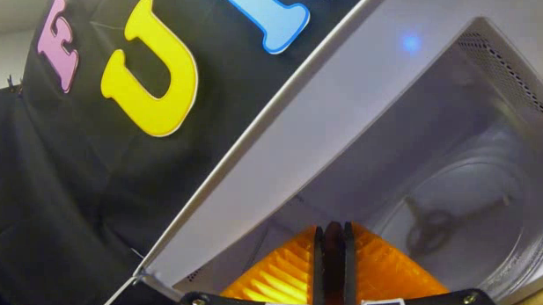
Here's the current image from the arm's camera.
Point 115,36 is less than 1000 millimetres from camera, true?
yes
Point 103,61 and point 161,82: distance, in mm? No need to be exact.
246 millimetres
From the camera, how far is point 161,82, in mm? No need to be exact.
600 millimetres
